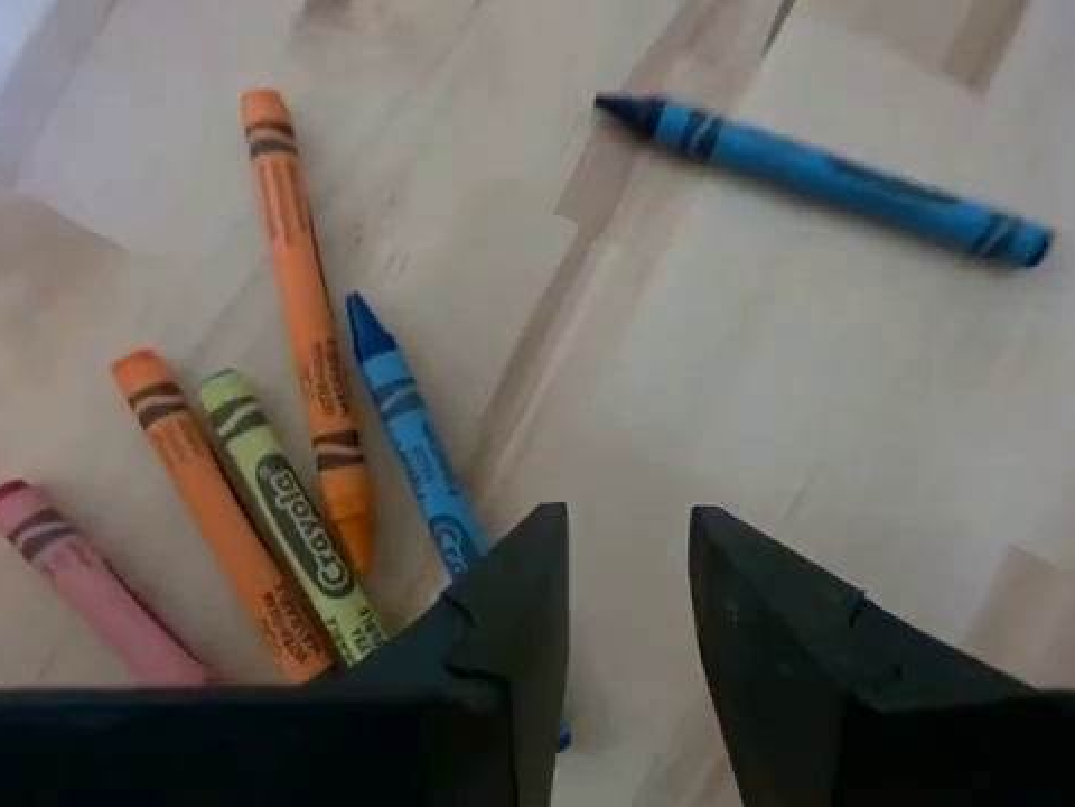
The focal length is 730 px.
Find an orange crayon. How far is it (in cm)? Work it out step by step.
Position in the image: (263, 108)
Opposite edges: (260, 91), (362, 571)
Apparent size = √((362 - 260)² + (571 - 91)²) = 491 px
Actual size ≈ 9.2 cm
Depth = focal length · actual size / apparent size = 730 · 9.2 / 491 = 13.7 cm
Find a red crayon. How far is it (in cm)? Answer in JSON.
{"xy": [19, 512], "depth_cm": 12.9}
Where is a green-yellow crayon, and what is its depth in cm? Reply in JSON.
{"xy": [298, 536], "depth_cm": 12.9}
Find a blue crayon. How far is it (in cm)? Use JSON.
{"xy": [453, 523], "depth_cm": 13.0}
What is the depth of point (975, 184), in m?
0.145
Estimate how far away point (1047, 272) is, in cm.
14.4
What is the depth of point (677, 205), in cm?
14.3
